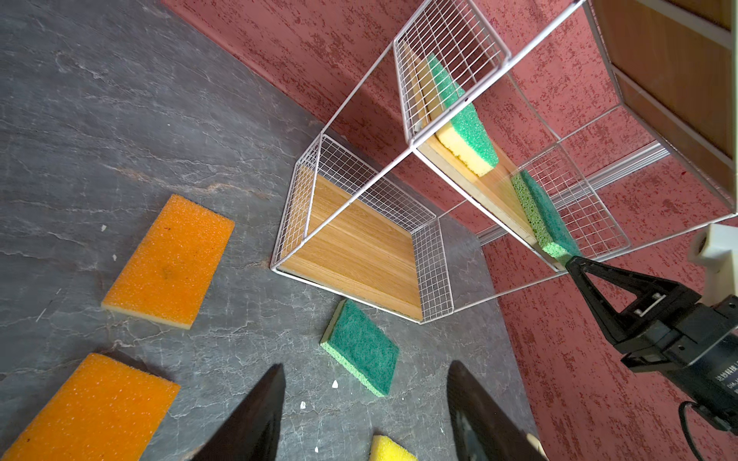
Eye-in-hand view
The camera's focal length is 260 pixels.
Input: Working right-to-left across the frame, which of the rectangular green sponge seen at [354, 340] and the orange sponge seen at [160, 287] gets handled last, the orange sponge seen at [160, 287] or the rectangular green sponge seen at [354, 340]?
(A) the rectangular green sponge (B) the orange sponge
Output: B
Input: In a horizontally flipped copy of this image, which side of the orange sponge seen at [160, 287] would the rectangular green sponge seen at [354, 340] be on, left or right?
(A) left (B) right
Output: A
